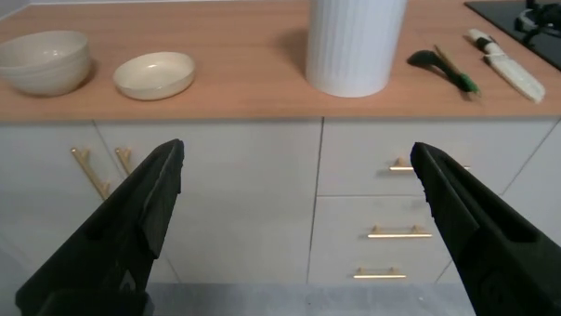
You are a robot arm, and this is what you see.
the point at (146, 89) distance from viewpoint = 40.7 centimetres.
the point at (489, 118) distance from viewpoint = 44.4 centimetres.
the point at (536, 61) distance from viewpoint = 51.0 centimetres.
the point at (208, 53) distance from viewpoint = 52.8 centimetres.
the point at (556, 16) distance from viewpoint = 59.3 centimetres.
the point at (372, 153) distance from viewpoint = 49.1 centimetres.
